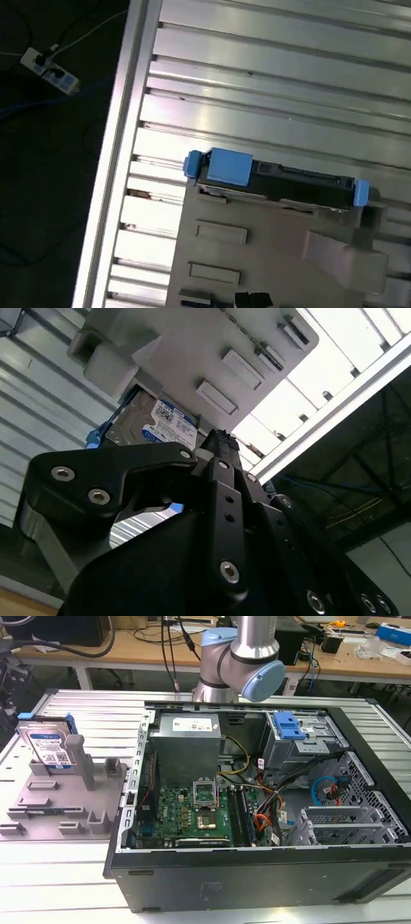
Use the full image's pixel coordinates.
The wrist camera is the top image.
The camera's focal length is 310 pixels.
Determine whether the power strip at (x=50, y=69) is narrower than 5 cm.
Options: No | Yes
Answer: No
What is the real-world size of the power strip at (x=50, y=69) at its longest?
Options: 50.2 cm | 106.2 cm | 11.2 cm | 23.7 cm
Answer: 23.7 cm
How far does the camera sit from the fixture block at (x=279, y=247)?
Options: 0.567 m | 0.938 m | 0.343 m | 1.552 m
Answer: 0.343 m
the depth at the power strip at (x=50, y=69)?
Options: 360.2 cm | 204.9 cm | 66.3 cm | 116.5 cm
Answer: 116.5 cm
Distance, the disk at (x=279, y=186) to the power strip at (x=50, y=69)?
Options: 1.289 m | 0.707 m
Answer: 1.289 m
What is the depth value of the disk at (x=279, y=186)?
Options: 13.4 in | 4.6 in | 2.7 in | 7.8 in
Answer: 7.8 in
